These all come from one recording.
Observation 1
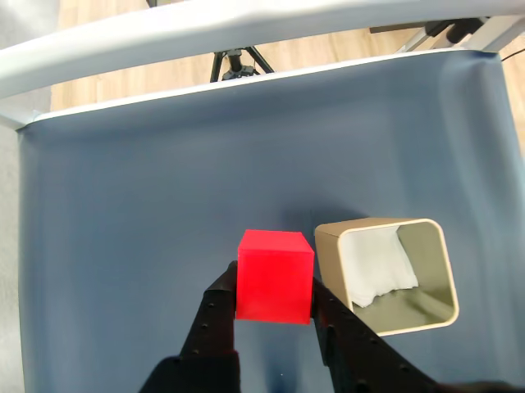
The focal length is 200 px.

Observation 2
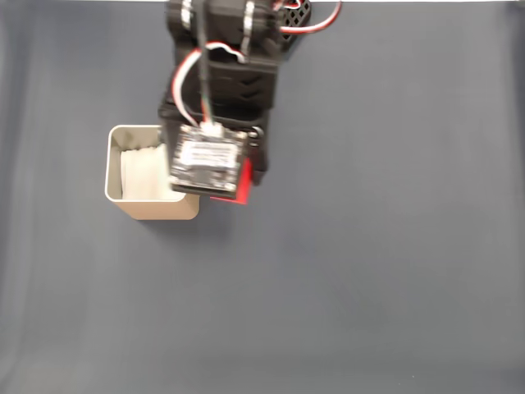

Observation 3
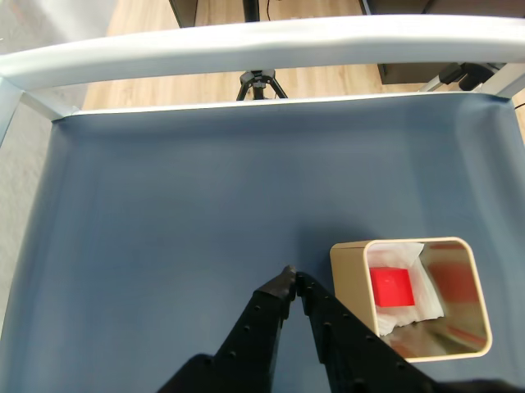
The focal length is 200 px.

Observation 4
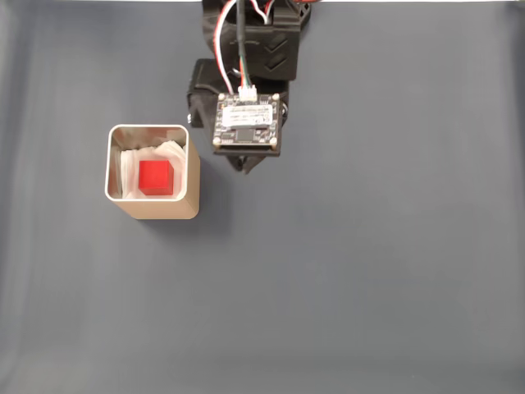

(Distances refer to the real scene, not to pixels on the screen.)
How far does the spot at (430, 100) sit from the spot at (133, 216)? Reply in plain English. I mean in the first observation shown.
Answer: Approximately 14.9in.
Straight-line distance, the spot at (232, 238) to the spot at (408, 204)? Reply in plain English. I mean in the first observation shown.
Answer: roughly 8.3in
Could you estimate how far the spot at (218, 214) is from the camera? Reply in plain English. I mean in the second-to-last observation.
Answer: The camera is 8.4in from the spot at (218, 214).
